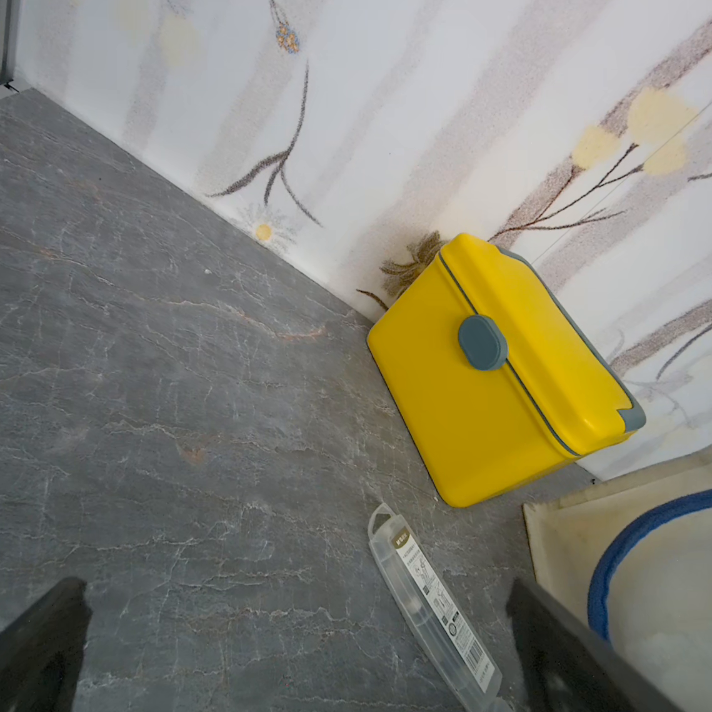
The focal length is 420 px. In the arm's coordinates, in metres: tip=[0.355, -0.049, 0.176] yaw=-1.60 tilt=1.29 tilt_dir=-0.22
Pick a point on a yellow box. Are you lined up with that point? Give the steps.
Yellow box: pixel (502, 418)
Where the gripper would land if lowered vertically: (104, 696)
Error right in the picture: about 0.242 m
Error up in the picture: about 0.181 m
Picture right, in the arm's axes = (cos(yaw), sin(yaw)) = (cos(-1.60), sin(-1.60)) = (-0.029, -1.000)
Picture up, in the arm's axes = (-sin(yaw), cos(yaw)) = (1.000, -0.029)
Move = error right * picture right + error up * picture up = 0.242 * (-0.029, -1.000) + 0.181 * (1.000, -0.029) = (0.174, -0.247) m
Goal = tip + move = (0.355, -0.049) + (0.174, -0.247) = (0.529, -0.296) m
Distance to move = sqrt(0.174^2 + (-0.247)^2) = 0.302 m
Lined up (within 0.02 m)? 0.302 >= 0.02, so no
